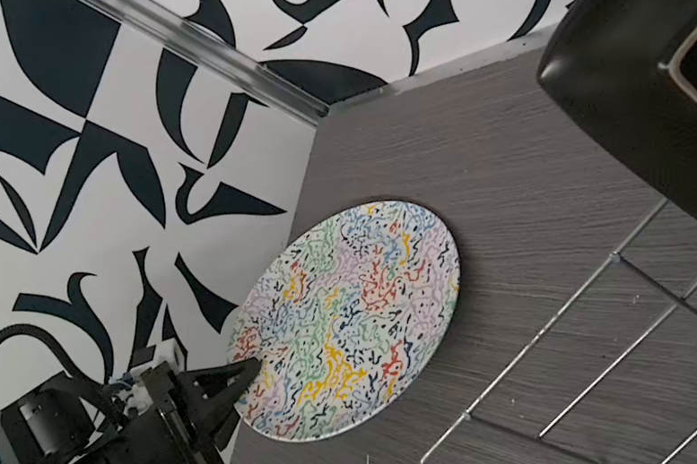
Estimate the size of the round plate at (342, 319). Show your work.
Actual size ≈ 25.8 cm
Edges: (244, 419), (441, 222)
Size in pixels = √((441 − 244)² + (419 − 222)²) = 279 px
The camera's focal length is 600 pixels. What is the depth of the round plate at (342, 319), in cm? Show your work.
Depth = focal length × actual size / size in pixels = 600 × 25.8 / 279 = 55.5 cm
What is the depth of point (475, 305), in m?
0.507
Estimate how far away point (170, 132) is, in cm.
80.2
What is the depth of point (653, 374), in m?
0.373
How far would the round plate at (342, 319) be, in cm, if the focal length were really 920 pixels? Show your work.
Depth = focal length × actual size / size in pixels = 920 × 25.8 / 279 = 85.1 cm
